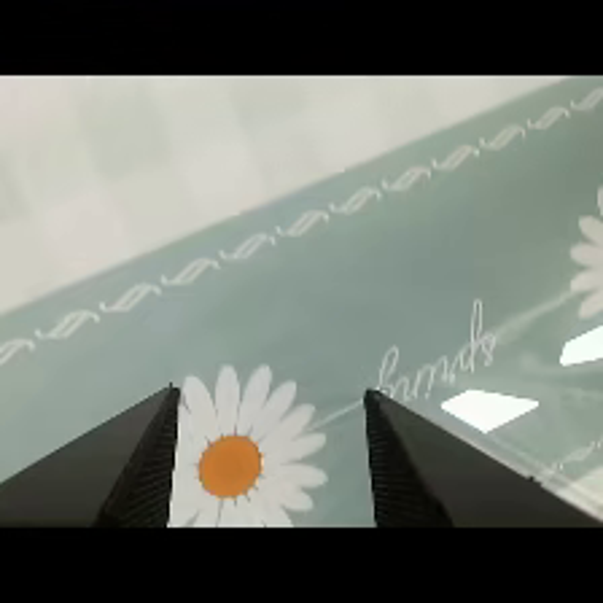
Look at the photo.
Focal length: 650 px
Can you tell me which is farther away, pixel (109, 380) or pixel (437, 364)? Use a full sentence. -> As for pixel (109, 380) and pixel (437, 364), the farther away is pixel (437, 364).
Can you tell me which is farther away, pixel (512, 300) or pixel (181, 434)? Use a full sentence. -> As for pixel (512, 300) and pixel (181, 434), the farther away is pixel (512, 300).
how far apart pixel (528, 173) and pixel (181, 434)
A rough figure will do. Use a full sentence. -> In the real scene, pixel (528, 173) and pixel (181, 434) are separated by 27 cm, point to point.
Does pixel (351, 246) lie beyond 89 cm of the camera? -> no
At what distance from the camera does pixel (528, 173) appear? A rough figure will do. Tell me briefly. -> The scene depth at pixel (528, 173) is 41 cm.
